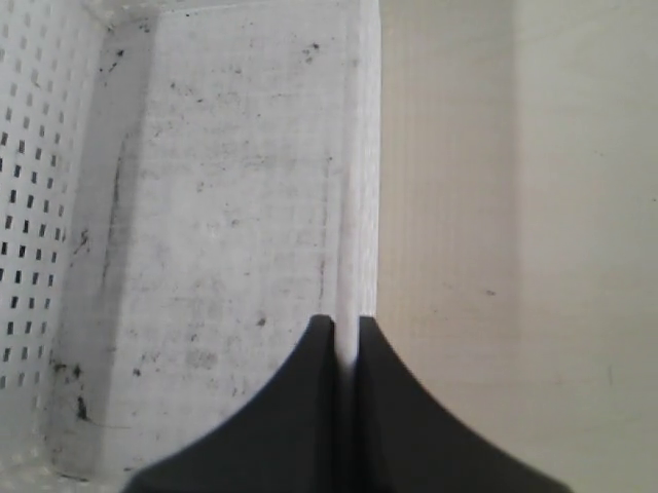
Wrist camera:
Q: For pixel column 424, row 141 and pixel column 594, row 245, how much farther from the camera is the first?
A: Around 0.031 m
Q: Depth reading at pixel column 147, row 117?
A: Around 0.242 m
Q: Camera-wise, pixel column 86, row 287 or pixel column 421, row 223, which is closer?
A: Pixel column 421, row 223
Q: Where along the depth axis is pixel column 306, row 159, counting from the camera?
A: Around 0.217 m
Q: depth of pixel column 458, row 119
A: Around 0.200 m
Q: In the actual world, pixel column 421, row 223 is how far from pixel column 306, row 159?
A: Around 0.057 m
